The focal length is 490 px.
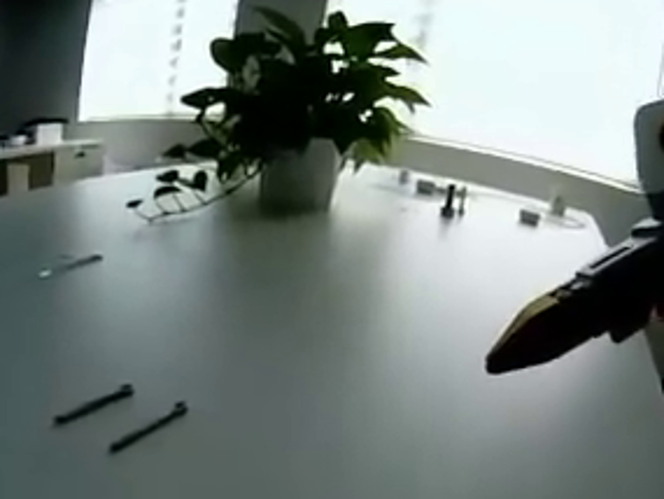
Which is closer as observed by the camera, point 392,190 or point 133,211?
point 133,211

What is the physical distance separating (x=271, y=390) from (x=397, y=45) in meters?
0.675

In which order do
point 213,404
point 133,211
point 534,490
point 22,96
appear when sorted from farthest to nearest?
point 22,96
point 133,211
point 213,404
point 534,490

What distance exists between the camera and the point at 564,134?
7.042 feet

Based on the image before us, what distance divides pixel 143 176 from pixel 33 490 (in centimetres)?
111.1

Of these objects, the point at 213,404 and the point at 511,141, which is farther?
the point at 511,141

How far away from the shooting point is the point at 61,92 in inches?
150.82

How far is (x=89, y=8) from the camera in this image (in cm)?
358.2

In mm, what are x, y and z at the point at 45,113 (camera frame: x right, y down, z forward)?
(-2669, -1435, 3988)

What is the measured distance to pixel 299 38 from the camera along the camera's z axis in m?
0.810

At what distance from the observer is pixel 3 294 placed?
15.33 inches

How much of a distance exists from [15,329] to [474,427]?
340 mm

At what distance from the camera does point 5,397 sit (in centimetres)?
23.9

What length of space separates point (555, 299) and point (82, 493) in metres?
0.237

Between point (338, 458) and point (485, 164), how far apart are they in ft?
7.492

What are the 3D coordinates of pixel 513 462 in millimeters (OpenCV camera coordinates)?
(98, 111, 233)

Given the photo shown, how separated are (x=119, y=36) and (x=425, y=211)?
11.492 feet

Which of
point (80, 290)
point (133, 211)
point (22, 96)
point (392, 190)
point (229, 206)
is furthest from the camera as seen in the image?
point (22, 96)

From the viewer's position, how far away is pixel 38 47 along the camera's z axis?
3956 millimetres

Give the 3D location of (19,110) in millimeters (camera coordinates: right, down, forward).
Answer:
(-3160, -1614, 4209)

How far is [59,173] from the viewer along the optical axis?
9.106ft

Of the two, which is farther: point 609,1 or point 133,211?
point 609,1

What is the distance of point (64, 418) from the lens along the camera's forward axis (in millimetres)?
226
